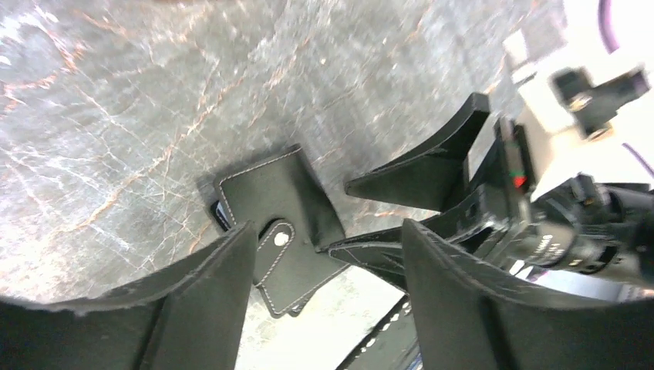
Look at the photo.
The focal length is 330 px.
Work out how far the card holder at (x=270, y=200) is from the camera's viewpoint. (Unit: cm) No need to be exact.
22
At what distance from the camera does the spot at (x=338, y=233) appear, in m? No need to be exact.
0.25
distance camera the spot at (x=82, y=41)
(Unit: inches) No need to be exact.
7
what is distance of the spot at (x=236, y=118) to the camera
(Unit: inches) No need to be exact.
9
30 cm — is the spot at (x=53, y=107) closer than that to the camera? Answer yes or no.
Yes
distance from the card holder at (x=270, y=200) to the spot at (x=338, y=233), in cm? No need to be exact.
6
